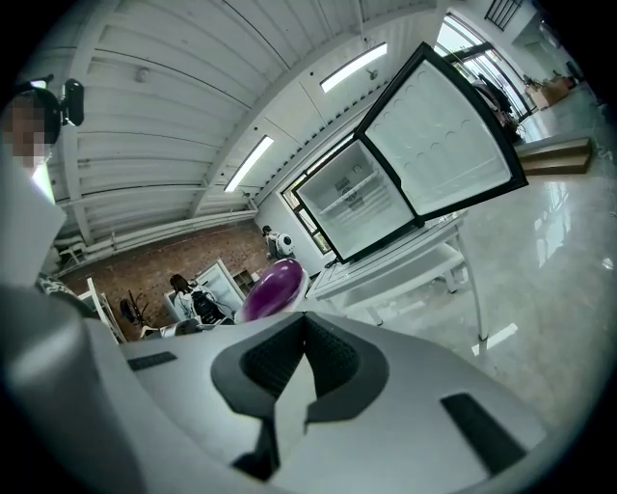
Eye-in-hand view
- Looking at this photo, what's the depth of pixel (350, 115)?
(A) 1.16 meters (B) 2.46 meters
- (B)
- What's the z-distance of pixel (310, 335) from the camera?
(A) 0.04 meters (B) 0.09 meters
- (B)
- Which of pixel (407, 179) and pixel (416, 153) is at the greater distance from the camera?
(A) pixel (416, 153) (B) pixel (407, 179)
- (B)
